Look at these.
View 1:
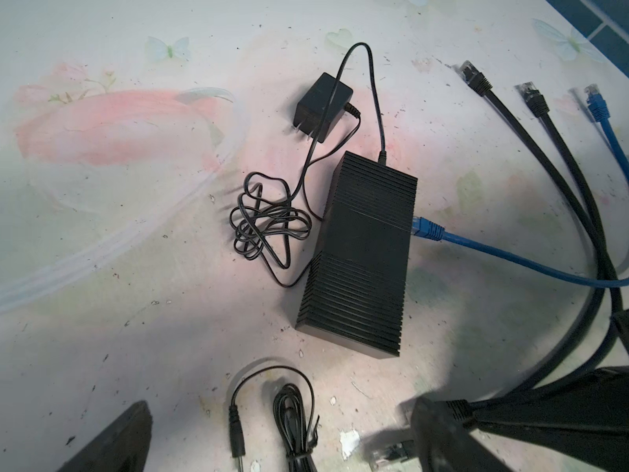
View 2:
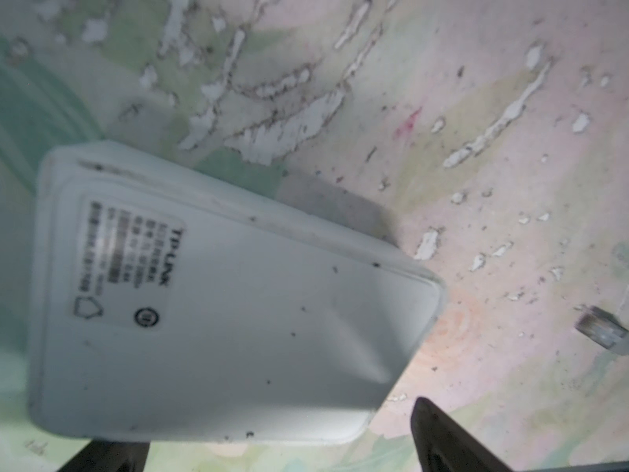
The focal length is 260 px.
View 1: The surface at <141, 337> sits 161 mm from the camera.
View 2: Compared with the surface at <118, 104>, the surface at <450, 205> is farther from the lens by 44 mm.
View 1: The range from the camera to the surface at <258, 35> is 309 mm.
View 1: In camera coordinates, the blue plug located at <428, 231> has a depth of 238 mm.
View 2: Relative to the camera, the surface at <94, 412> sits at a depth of 57 mm.
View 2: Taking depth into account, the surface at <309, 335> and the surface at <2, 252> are 83 mm apart.
